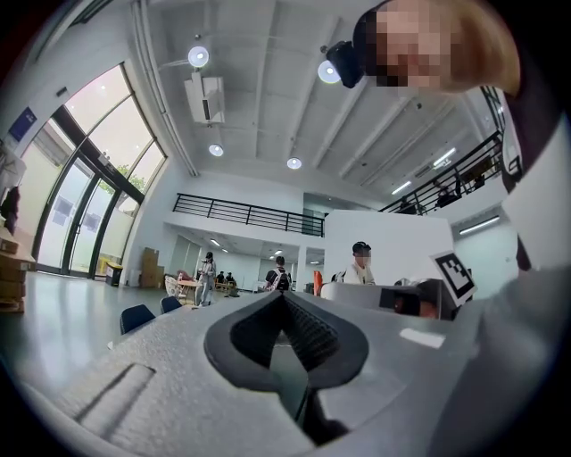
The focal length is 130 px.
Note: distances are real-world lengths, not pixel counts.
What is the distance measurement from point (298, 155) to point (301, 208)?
238.6 centimetres

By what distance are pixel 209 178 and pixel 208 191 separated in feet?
2.20

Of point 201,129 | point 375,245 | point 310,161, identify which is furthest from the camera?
point 310,161

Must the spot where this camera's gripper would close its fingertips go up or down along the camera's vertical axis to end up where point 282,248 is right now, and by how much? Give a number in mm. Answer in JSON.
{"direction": "down", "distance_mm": 925}

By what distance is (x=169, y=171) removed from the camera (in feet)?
12.56

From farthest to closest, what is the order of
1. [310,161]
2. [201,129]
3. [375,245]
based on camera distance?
[310,161], [201,129], [375,245]

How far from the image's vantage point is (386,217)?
8.469 feet

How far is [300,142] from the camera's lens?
4917 mm

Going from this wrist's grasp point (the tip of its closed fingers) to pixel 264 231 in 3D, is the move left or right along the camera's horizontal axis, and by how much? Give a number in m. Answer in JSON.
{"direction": "left", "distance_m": 0.698}

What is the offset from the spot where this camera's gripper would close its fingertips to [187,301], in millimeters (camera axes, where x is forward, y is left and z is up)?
(2237, 2089, -1581)

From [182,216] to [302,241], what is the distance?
4684 millimetres

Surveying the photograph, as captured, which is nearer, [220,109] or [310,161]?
[220,109]

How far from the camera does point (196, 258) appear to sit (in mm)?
7543

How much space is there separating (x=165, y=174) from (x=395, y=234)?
695.3 centimetres

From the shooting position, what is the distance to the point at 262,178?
5.62 m

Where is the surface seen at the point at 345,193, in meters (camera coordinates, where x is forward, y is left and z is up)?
(6.238, -3.100, 1.655)

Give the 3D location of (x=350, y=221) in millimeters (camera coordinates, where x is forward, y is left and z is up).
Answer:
(3807, -2014, 140)

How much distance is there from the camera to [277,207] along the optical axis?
5.41 m

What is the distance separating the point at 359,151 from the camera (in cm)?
478.7

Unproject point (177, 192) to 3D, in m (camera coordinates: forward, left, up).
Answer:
(4.639, 4.346, 1.410)

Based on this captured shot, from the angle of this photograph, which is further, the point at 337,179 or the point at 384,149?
the point at 337,179

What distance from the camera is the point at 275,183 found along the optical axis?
223.67 inches

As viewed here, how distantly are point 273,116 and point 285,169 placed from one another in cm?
237.6

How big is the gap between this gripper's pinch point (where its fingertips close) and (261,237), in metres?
4.76

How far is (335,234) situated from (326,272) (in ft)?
4.61

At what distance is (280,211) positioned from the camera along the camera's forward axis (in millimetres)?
5275
